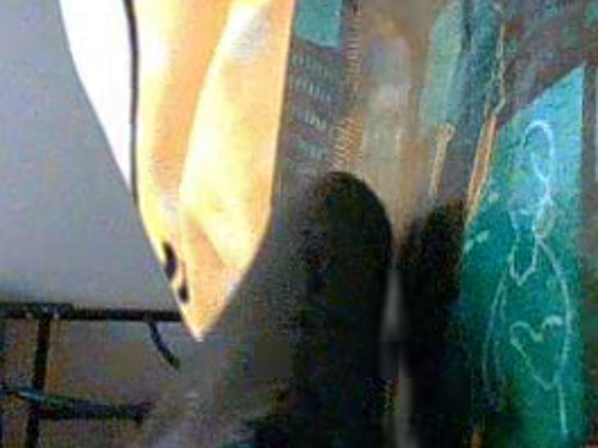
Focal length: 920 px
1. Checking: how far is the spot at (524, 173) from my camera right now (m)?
Depth: 0.073m.
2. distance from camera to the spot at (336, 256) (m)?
0.076m or so.
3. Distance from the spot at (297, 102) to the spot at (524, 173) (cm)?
Looks like 9.1cm.
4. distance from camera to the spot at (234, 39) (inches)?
Around 7.4in.
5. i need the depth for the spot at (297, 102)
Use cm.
I'd say 16.0cm.
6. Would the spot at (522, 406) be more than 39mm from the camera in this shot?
yes
